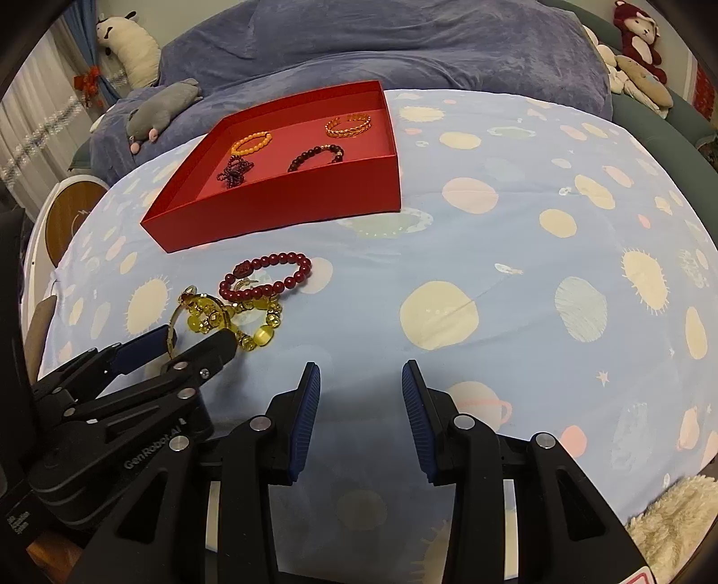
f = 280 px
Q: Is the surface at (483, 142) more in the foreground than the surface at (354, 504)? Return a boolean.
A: false
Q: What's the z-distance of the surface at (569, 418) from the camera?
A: 11.1 centimetres
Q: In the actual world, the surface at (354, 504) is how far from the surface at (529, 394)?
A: 10.7 centimetres
